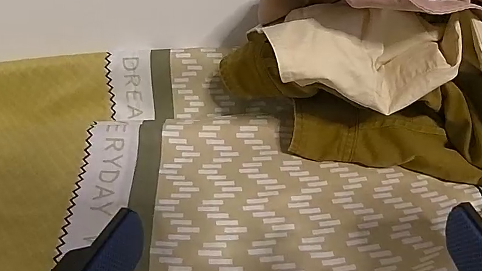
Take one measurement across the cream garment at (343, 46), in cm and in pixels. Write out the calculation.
Actual size ≈ 13.4 cm
Opposite edges: (272, 25), (451, 79)
Apparent size = √((451 - 272)² + (79 - 25)²) = 187 px
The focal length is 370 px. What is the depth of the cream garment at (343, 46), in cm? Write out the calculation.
Distance = focal length · actual size / apparent size = 370 · 13.4 / 187 = 26.5 cm
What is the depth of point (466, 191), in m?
0.292
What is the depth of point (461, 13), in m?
0.263
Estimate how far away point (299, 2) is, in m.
0.286
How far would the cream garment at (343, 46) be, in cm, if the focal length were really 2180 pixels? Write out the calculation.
Distance = focal length · actual size / apparent size = 2180 · 13.4 / 187 = 156.2 cm
